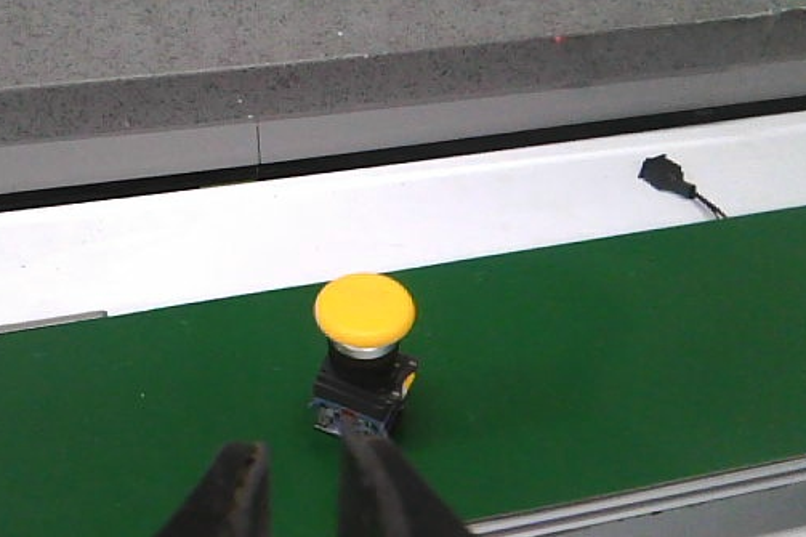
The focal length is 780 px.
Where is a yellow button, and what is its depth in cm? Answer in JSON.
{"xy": [366, 308], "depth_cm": 30.0}
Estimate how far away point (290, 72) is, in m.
0.52
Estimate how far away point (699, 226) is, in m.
0.44
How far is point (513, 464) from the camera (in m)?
0.33
